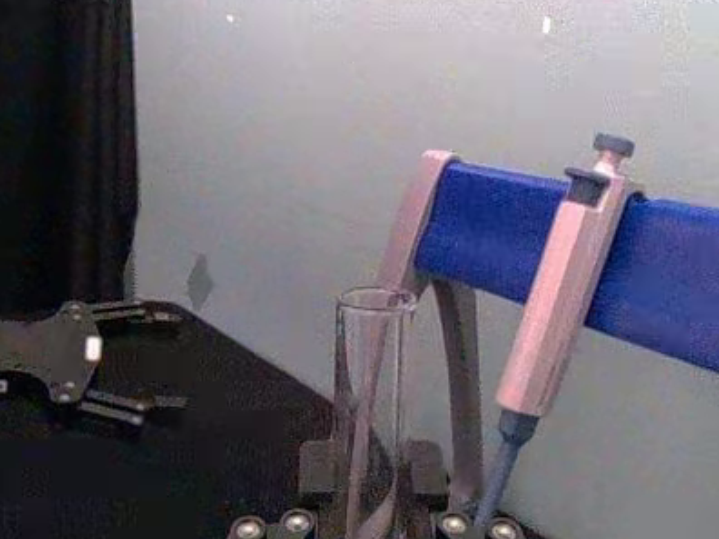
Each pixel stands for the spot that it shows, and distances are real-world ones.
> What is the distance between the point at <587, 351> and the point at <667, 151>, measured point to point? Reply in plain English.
Measured point to point, the point at <587, 351> and the point at <667, 151> are 14.4 centimetres apart.
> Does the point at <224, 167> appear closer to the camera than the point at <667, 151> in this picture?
no
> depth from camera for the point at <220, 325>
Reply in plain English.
Looking through the camera, the point at <220, 325> is about 88.8 centimetres away.
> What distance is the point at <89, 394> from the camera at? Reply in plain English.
Looking through the camera, the point at <89, 394> is about 41.3 centimetres away.
